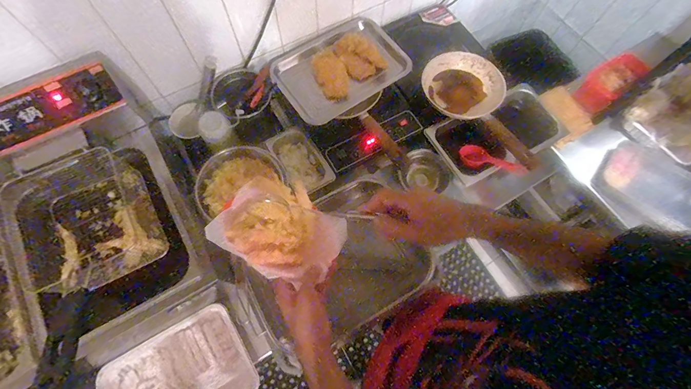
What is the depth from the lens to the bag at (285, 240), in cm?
55.5
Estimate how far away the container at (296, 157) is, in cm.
78.1
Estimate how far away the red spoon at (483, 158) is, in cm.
78.2
